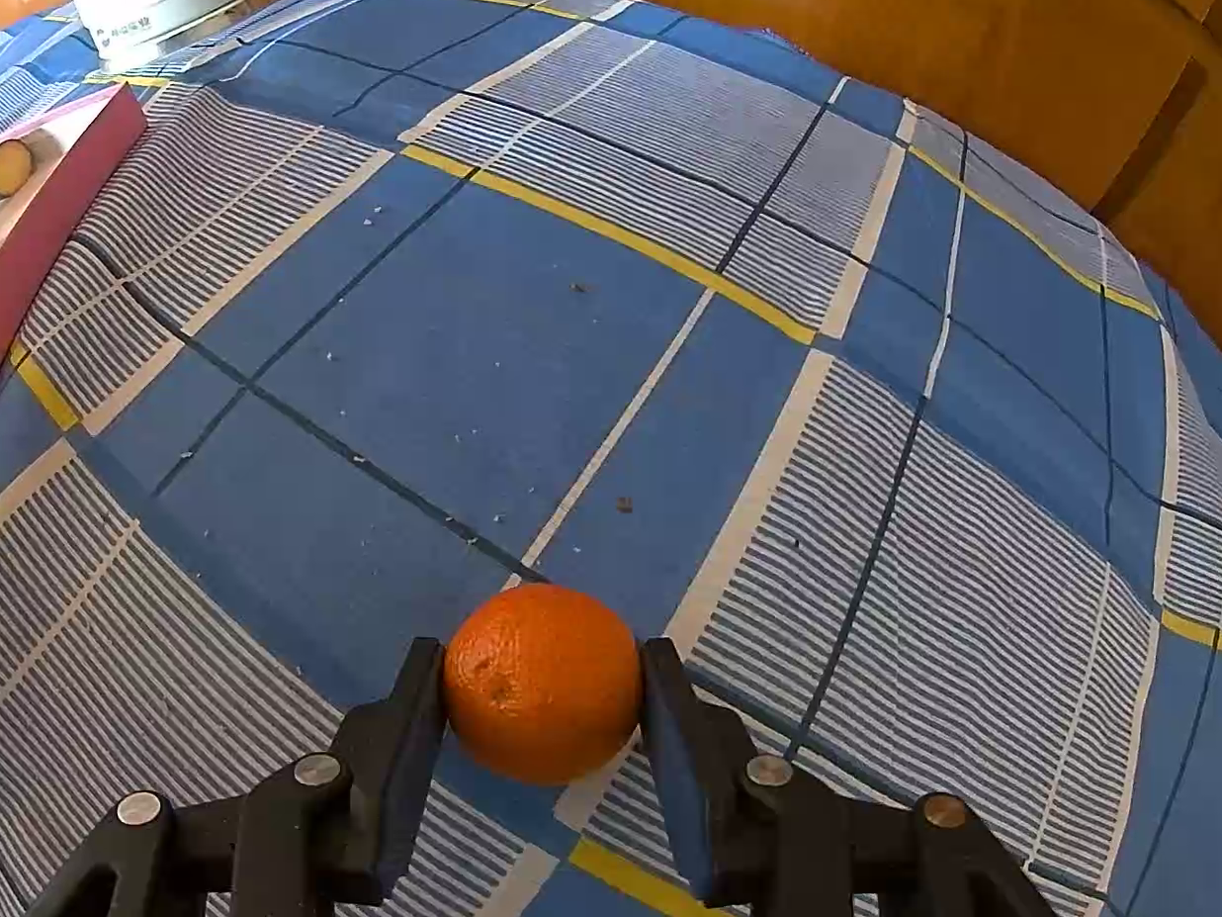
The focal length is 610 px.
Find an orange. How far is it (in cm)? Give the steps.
Location: (540, 669)
Opposite edges: (443, 684), (641, 684)
Size in pixels = 641 − 443 = 198 px
True size ≈ 3.5 cm
Depth = focal length × true size / size in pixels = 610 × 3.5 / 198 = 10.8 cm
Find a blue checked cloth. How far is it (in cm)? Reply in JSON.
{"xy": [457, 281], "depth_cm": 17.6}
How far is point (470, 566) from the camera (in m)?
0.14
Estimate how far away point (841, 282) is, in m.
0.18
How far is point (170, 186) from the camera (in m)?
0.19
